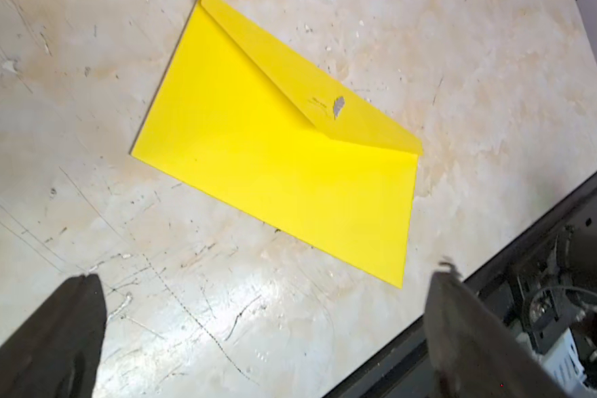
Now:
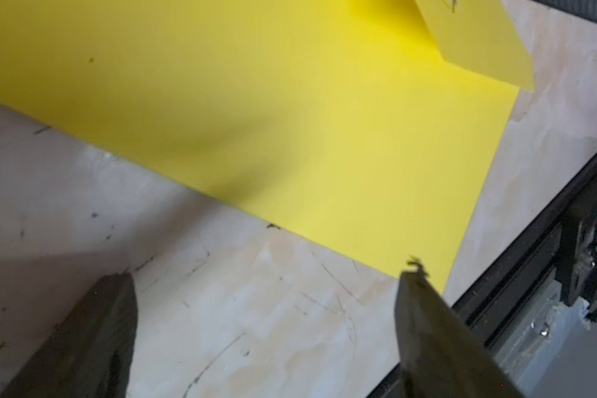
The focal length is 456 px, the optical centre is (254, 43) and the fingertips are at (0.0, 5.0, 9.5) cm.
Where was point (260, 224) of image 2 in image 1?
[270, 231]
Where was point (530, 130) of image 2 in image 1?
[439, 204]
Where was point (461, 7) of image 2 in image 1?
[341, 117]
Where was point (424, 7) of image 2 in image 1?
[315, 121]
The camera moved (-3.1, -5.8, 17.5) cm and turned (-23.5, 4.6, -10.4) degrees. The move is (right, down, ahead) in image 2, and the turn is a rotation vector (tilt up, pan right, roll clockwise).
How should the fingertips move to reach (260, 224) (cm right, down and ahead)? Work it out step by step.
Match in image 1: (270, 231)
Lens distortion: small, but non-square pixels can throw off triangulation
Depth ≈ 12.2 cm
Right of the camera ≈ 0.2 cm
Down from the camera ≈ 4.5 cm
Offset = (right, down, depth) - fingertips = (0.2, 4.5, 12.2) - (0.0, 5.0, 9.5) = (0.2, -0.5, 2.7) cm
Between the fingers? no
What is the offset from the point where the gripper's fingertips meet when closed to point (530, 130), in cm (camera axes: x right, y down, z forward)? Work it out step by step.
Match in image 1: (439, 204)
Lens distortion: small
With the camera's turn undone = (439, 204) rotated by (23.5, -4.6, 10.4) degrees = (374, 34)
Shift in x = 374 - 530 = -156 px
Pixels from centre = 374 - 254 = 120 px
Depth = (focal length × move right - pixels from centre × move ahead) / shift = (456 × (-3.1) - 120 × 17.5) / (-156) = (-1413.6 - 2100) / (-156) = -3513.6 / (-156) = 22.5 cm
Right of the camera ≈ 13.6 cm
Down from the camera ≈ 4.0 cm
Offset = (right, down, depth) - fingertips = (13.6, 4.0, 22.5) - (0.0, 5.0, 9.5) = (13.6, -1.0, 13.0) cm
Between the fingers? no
